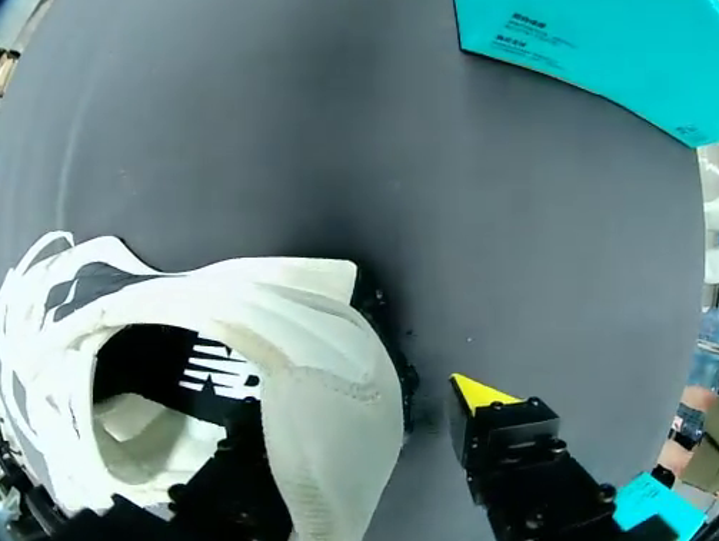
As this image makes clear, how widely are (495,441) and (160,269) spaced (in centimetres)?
17.9

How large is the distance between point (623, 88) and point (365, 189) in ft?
0.684

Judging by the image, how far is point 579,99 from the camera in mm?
147

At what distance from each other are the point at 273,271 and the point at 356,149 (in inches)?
2.91

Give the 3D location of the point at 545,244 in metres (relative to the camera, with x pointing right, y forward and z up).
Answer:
(0.110, 0.154, 0.016)

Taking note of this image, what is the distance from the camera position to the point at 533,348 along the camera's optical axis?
0.519 feet

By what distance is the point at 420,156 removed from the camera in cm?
14.8

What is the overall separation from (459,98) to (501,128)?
0.030m

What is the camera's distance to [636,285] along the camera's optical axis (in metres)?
0.159

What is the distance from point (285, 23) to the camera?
139 millimetres

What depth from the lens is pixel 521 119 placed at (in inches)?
5.82

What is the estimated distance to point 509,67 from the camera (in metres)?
0.145

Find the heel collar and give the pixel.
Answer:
[329, 415]

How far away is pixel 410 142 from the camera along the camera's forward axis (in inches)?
5.81

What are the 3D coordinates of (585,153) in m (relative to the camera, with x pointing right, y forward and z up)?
(0.151, 0.150, 0.080)

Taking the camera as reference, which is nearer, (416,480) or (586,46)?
(586,46)
